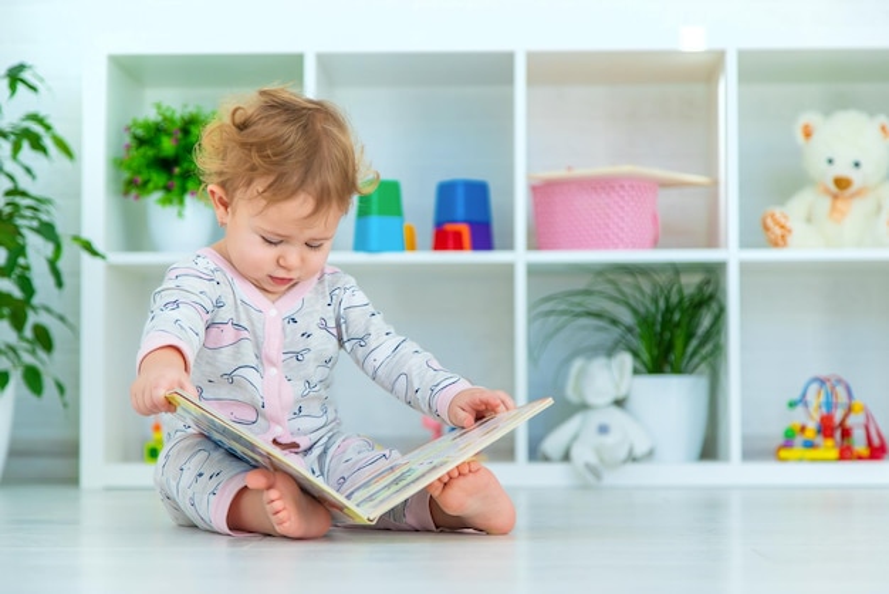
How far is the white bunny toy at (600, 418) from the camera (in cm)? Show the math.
Endpoints: (596, 356), (596, 483)
Actual span ~ 23.9 cm
Span in the image = 483 - 356 = 127 px
Focal length ~ 1240 px
Depth = focal length * actual span / span in the image = 1240 * 23.9 / 127 = 233.4 cm
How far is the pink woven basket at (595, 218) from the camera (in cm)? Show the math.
Endpoints: (533, 213), (658, 213)
Actual span ~ 23.6 cm
Span in the image = 658 - 533 = 125 px
Depth = focal length * actual span / span in the image = 1240 * 23.6 / 125 = 234.1 cm
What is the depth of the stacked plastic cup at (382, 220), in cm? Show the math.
Endpoints: (380, 179), (380, 252)
Actual span ~ 13.5 cm
Span in the image = 252 - 179 = 73 px
Depth = focal length * actual span / span in the image = 1240 * 13.5 / 73 = 229.3 cm
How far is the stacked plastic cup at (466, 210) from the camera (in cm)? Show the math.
Endpoints: (462, 178), (462, 250)
Actual span ~ 14.2 cm
Span in the image = 250 - 178 = 72 px
Depth = focal length * actual span / span in the image = 1240 * 14.2 / 72 = 244.6 cm
